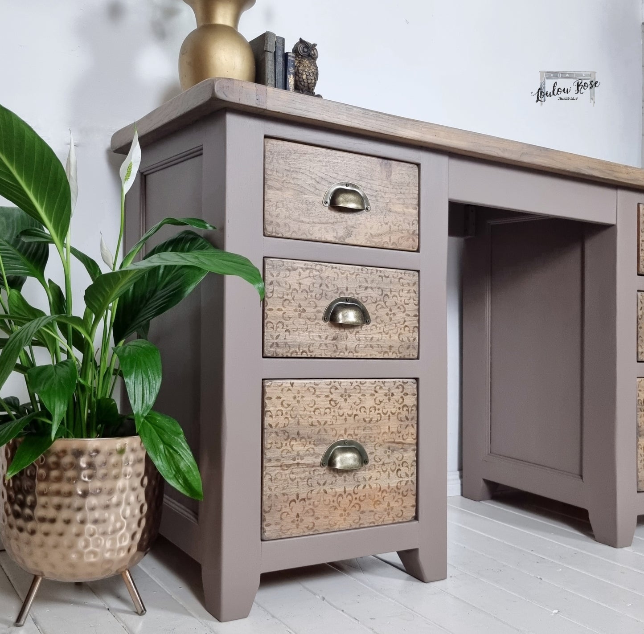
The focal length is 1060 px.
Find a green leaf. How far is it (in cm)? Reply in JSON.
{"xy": [196, 259], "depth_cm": 155.9}
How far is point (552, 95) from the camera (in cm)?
279.4
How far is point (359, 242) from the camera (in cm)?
183.7
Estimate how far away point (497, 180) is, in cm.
200.8
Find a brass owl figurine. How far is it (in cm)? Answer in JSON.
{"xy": [306, 67], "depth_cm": 201.2}
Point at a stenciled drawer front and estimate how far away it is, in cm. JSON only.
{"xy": [325, 427], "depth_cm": 179.1}
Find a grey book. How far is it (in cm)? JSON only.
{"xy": [264, 59], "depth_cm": 200.2}
